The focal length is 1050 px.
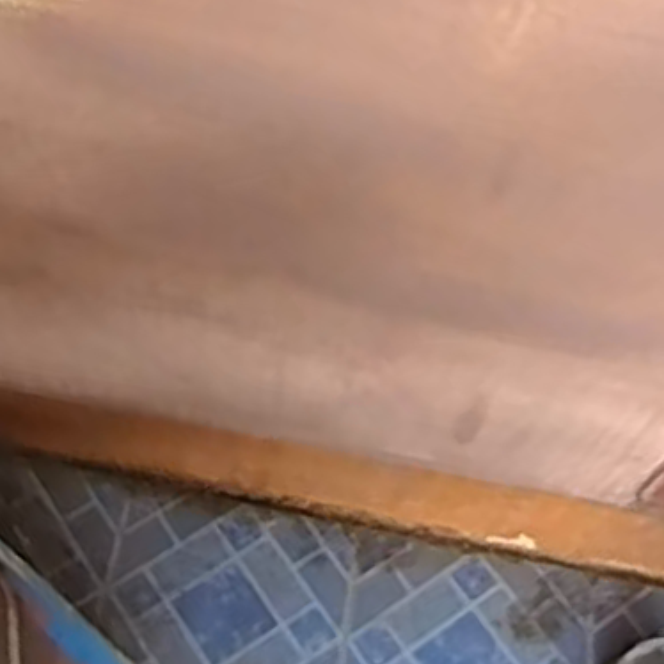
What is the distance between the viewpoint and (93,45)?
489mm

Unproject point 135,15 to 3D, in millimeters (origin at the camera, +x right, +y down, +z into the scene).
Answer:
(-89, -142, 470)

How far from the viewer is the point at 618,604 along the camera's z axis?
0.899 meters

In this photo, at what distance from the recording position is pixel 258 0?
456 mm

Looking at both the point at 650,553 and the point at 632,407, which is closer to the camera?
the point at 632,407

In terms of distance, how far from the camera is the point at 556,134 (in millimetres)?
494

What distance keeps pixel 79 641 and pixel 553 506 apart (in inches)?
15.18

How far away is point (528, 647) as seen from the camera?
2.849ft

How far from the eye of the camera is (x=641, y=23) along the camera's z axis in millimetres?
438

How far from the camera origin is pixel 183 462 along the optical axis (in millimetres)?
878

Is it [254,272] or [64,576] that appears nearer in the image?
[254,272]

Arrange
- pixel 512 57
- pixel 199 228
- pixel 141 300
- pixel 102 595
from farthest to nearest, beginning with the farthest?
1. pixel 102 595
2. pixel 141 300
3. pixel 199 228
4. pixel 512 57

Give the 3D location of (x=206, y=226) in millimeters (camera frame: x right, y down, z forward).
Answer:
(-72, -59, 591)

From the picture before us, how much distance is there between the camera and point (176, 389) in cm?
77.3

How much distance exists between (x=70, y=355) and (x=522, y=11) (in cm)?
43.3

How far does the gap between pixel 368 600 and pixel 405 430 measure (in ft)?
0.614

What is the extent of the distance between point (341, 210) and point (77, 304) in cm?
21.9

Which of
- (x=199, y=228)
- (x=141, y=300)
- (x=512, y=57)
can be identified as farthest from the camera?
(x=141, y=300)

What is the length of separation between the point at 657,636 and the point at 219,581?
359 millimetres

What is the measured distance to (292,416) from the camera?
30.73 inches

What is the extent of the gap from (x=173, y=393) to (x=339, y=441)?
0.433 ft

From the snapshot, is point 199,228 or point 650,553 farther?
point 650,553

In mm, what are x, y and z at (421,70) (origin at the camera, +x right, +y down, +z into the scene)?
(39, -116, 477)
